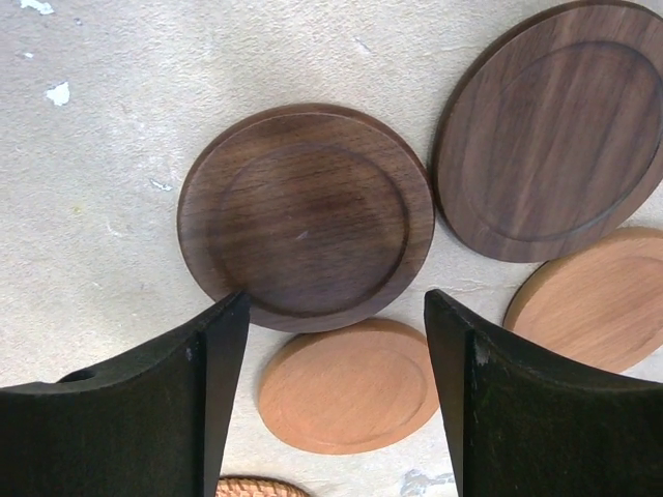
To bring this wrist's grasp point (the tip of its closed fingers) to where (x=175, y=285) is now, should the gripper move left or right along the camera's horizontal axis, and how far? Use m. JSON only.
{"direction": "left", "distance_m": 0.061}

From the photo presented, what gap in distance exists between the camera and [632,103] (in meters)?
0.133

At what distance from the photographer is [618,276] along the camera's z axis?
0.568 ft

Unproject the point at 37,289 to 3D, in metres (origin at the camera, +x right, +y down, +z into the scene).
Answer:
(-0.111, 0.013, 0.148)

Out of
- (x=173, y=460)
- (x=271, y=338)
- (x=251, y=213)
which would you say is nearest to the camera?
(x=173, y=460)

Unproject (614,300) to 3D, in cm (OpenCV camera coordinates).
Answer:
(12.4, 2.1, 18.0)

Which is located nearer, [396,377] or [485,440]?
[485,440]

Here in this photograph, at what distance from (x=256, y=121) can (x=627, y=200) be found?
0.454 ft

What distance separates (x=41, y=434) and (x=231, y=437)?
0.173 meters

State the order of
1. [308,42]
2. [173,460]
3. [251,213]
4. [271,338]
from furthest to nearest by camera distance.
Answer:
[271,338] > [251,213] > [308,42] > [173,460]

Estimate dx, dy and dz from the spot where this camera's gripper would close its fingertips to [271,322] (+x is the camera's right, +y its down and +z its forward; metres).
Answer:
(-0.025, 0.012, 0.013)

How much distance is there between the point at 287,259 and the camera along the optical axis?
0.148 meters

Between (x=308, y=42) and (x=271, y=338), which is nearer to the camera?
(x=308, y=42)

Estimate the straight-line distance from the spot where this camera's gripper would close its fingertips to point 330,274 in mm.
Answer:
9

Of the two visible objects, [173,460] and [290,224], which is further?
[290,224]

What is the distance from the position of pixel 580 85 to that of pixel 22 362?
232 millimetres

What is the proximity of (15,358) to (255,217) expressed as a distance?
120mm

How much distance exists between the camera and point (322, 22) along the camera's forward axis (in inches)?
4.49

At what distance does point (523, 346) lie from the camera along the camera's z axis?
0.300 feet

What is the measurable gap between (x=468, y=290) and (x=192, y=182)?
118 millimetres

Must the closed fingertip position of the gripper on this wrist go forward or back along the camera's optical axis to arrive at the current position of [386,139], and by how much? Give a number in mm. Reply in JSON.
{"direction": "back", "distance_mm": 22}

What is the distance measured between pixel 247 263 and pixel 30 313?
0.284ft

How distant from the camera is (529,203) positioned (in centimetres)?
14.8

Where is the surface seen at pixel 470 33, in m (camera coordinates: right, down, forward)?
(0.040, -0.066, 0.120)

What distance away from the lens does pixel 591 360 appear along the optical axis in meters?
0.201

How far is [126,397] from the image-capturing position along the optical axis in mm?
65

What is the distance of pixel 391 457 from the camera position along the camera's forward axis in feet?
0.773
